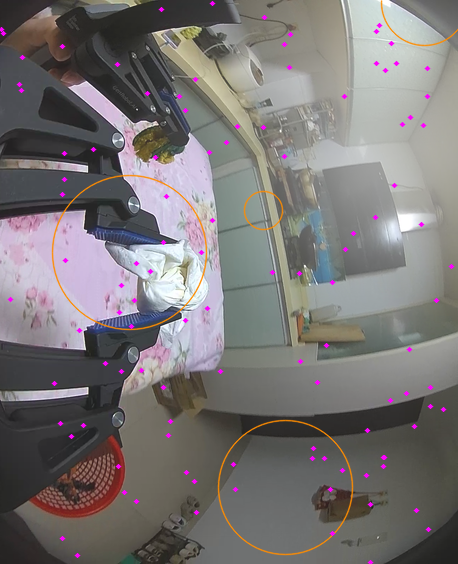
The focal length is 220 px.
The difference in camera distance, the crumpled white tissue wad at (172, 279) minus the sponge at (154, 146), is -80 mm.
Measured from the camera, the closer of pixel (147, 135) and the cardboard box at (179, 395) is pixel (147, 135).
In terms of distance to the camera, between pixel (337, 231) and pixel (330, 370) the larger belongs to pixel (337, 231).
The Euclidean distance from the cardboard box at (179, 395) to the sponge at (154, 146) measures 1166 mm.
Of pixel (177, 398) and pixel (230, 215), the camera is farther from pixel (230, 215).
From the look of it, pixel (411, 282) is 1275 mm from the camera.
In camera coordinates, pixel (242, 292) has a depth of 1305 mm.
